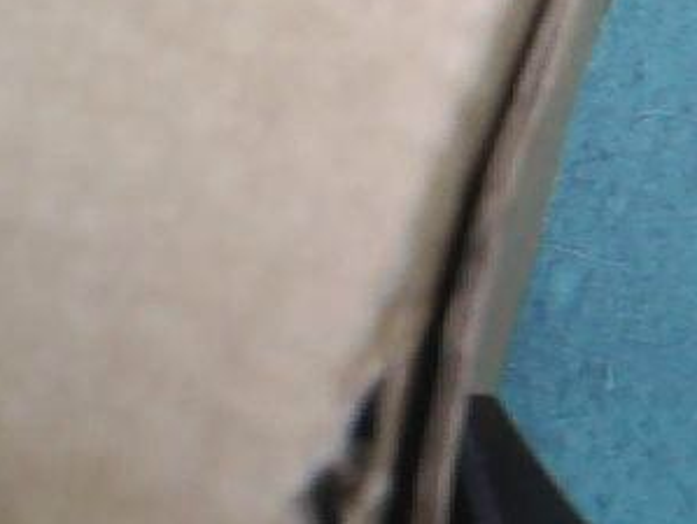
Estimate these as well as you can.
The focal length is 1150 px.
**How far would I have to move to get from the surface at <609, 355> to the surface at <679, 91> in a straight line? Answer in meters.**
0.063 m

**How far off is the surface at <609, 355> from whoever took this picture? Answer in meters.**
0.249 m

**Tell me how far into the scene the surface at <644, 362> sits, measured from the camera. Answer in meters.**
0.248 m

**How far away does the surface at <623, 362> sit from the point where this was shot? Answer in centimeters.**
24.8 cm

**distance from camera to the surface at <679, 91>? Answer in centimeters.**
26.1 cm

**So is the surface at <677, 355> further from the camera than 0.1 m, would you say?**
yes

